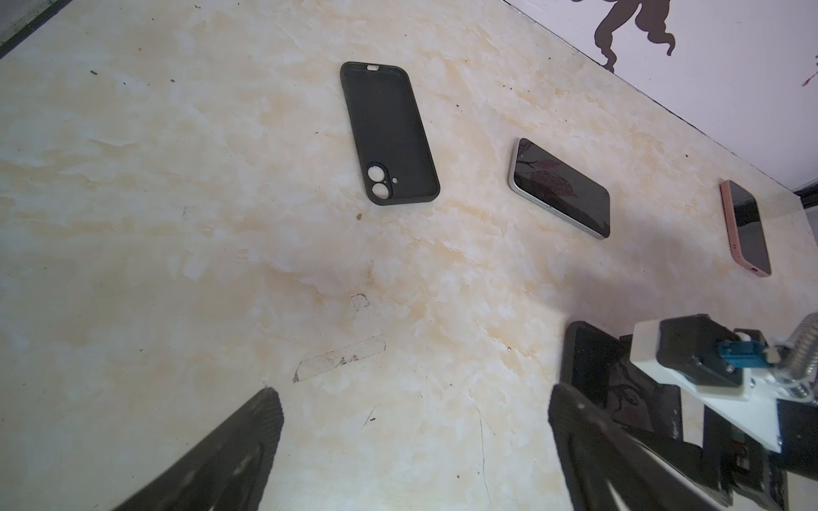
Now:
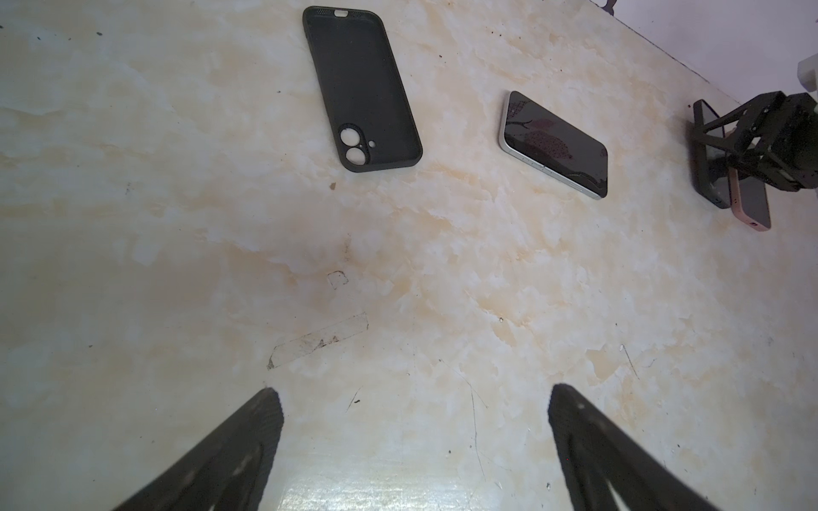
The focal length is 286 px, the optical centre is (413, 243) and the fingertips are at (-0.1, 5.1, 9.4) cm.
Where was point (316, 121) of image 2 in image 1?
[347, 159]
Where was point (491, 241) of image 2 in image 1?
[500, 273]
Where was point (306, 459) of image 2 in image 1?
[323, 473]
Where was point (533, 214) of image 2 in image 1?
[540, 251]
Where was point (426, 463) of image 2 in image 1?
[435, 486]
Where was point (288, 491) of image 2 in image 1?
[305, 503]
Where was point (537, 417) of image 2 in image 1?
[544, 449]
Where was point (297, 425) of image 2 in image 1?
[316, 438]
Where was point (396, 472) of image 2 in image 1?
[407, 493]
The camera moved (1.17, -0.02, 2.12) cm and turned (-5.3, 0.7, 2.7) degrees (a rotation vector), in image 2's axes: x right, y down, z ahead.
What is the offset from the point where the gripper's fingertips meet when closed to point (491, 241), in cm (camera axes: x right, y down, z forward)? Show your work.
Same point in image 1: (500, 273)
Lens distortion: small
Without the rotation = (500, 273) rotated by (5.3, -0.7, -2.7) degrees = (496, 242)
Parallax in x = 496 - 491 = 5 px, too small to triangulate
Depth by eye ≈ 26.6 cm
Right of the camera = (x - centre x) * depth / focal length = (491 - 413) * 26.6 / 286 = 7.3 cm
Down from the camera = (y - centre y) * depth / focal length = (241 - 243) * 26.6 / 286 = -0.2 cm
Offset = (right, down, depth) - fingertips = (7.3, -0.2, 26.6) - (-0.1, 5.1, 9.4) = (7.4, -5.3, 17.2) cm
Between the fingers? no
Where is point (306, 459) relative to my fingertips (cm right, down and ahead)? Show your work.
Same point in image 1: (323, 473)
Lens distortion: small
Without the rotation = (323, 473) rotated by (5.3, -0.7, -2.7) degrees = (335, 437)
Parallax in x = 335 - 306 = 29 px
Pixels from centre = 335 - 413 = -78 px
Depth = (focal length * move right - pixels from centre * move ahead) / parallax = (286 * 1.17 - (-78) * 2.12) / 29 = (334.62 - (-165.36)) / 29 = 499.98 / 29 = 17.2 cm
Right of the camera ≈ -6.5 cm
Down from the camera ≈ 12.2 cm
Offset = (right, down, depth) - fingertips = (-6.5, 12.2, 17.2) - (-0.1, 5.1, 9.4) = (-6.4, 7.1, 7.8) cm
Between the fingers? no
